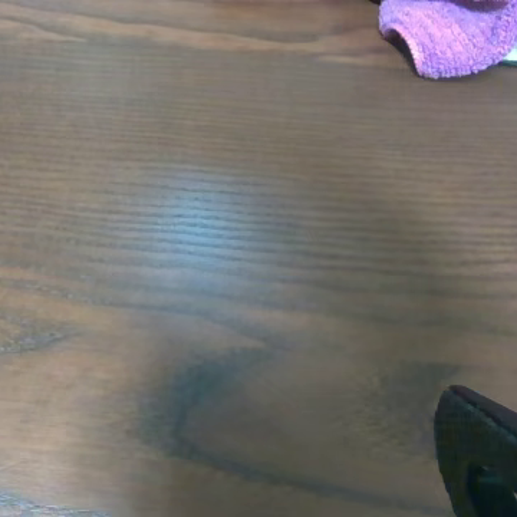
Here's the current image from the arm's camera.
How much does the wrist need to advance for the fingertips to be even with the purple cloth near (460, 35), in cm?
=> approximately 21.7 cm
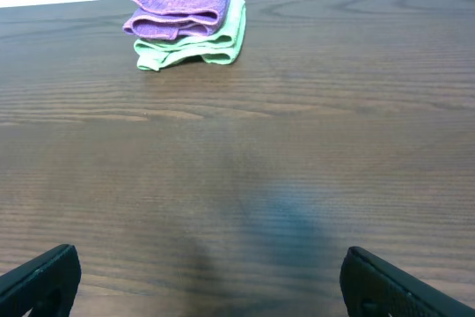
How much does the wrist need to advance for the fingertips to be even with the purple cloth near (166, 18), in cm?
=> approximately 31.4 cm
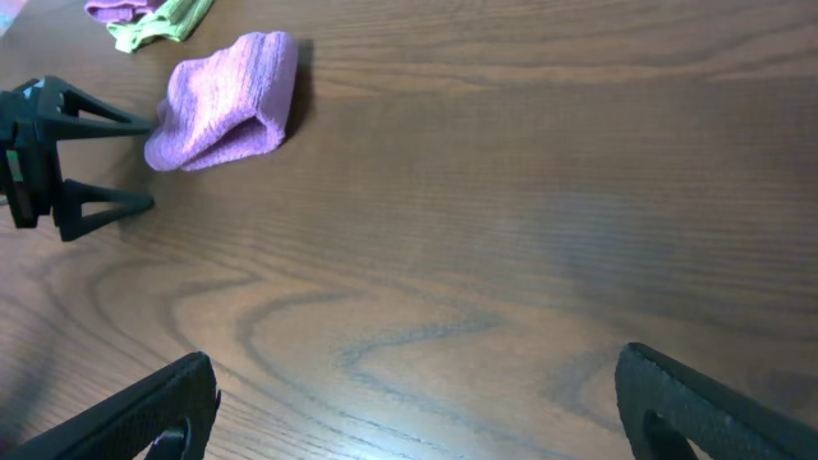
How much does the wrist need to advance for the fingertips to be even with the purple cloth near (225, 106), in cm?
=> approximately 30.0 cm
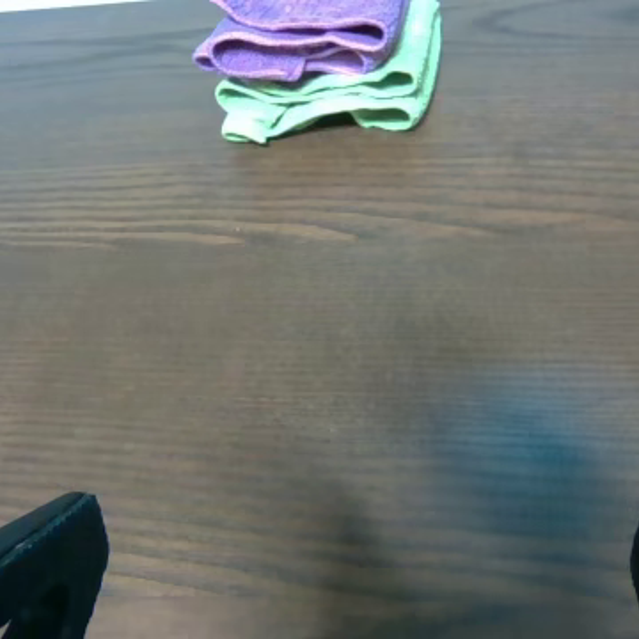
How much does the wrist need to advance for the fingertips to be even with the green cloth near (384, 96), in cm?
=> approximately 31.5 cm
